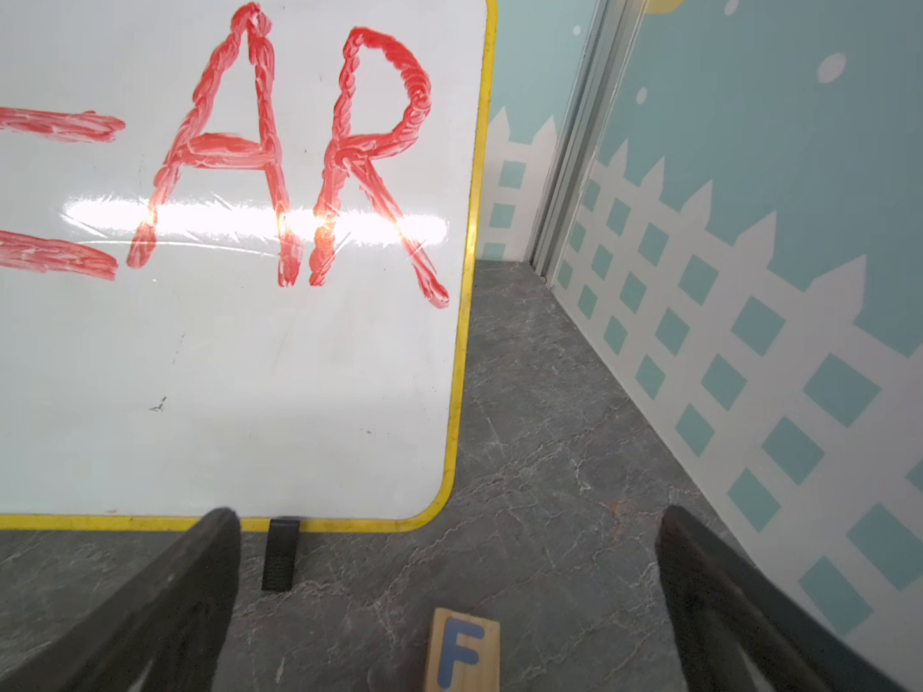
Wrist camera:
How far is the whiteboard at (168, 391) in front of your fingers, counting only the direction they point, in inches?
3.7
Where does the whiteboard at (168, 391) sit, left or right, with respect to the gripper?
left
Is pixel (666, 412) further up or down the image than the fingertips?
up
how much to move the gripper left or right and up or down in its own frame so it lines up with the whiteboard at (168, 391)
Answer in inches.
left 5.1, down 1.4
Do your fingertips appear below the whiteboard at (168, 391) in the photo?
yes
